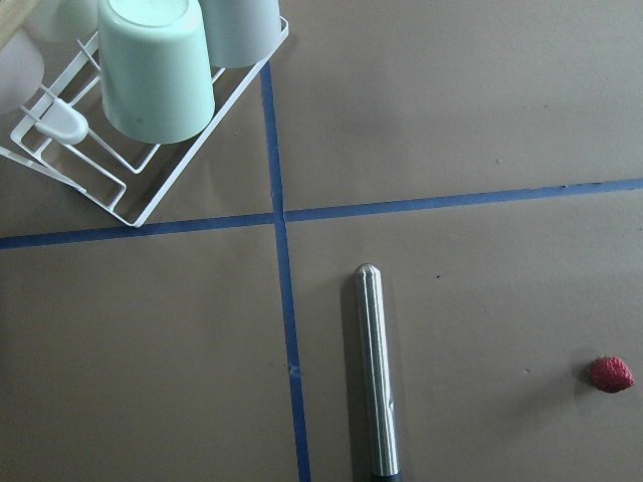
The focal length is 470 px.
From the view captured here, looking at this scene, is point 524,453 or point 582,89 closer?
point 524,453

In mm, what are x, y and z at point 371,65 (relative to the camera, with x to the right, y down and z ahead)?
(45, -164, 429)

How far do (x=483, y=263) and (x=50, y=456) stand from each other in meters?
0.40

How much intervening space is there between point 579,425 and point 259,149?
0.38 metres

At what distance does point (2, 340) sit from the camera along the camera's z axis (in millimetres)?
388

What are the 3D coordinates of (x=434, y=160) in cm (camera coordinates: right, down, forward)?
(10.2, -7.6, 42.6)

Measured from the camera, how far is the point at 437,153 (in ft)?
1.40

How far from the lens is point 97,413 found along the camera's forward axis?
0.39 meters

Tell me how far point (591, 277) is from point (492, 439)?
17.1 centimetres

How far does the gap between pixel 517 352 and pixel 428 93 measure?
248 mm

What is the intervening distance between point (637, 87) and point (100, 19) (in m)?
0.46

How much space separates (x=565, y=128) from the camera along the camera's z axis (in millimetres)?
436

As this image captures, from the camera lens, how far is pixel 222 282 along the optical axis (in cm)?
40.4

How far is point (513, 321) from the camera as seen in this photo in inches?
16.45

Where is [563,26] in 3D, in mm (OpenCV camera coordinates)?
(230, -208, 445)

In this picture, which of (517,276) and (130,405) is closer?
(130,405)

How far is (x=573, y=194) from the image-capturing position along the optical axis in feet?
1.42

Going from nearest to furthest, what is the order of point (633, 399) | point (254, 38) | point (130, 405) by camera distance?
point (254, 38) < point (130, 405) < point (633, 399)

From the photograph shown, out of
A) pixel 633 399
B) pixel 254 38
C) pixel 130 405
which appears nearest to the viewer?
pixel 254 38

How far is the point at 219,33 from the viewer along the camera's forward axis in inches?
12.16

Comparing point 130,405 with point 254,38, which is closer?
point 254,38

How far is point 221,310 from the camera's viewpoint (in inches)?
15.83

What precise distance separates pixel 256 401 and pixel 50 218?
0.772 feet
